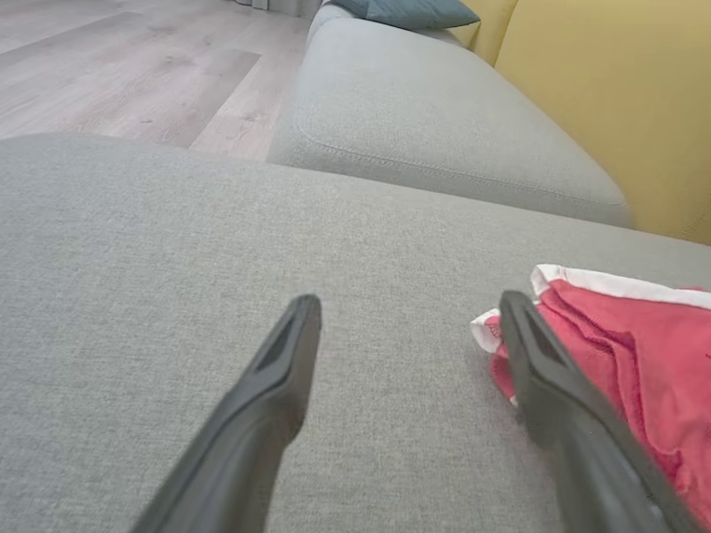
Input: How far is pixel (x=178, y=165) from where the picture was taken? I need it in millimetres. Format: JSON
Output: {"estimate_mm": 406}
Input: depth of pixel (x=291, y=477)
I need it in millimetres. Format: JSON
Output: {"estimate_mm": 190}
Input: How far would I have to move to get from the yellow backrest at pixel (x=705, y=100) to the garment at pixel (x=631, y=348) in a straight line? I need it in millimetres. Format: JSON
Output: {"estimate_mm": 633}
Input: Kindly provide the distance between pixel (x=86, y=74) and pixel (x=291, y=477). I need it in millimetres. Format: JSON
Output: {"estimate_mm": 1784}
Input: Depth reading at the yellow backrest at pixel (x=705, y=100)? I need it in millimetres. Format: JSON
Output: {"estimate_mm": 612}
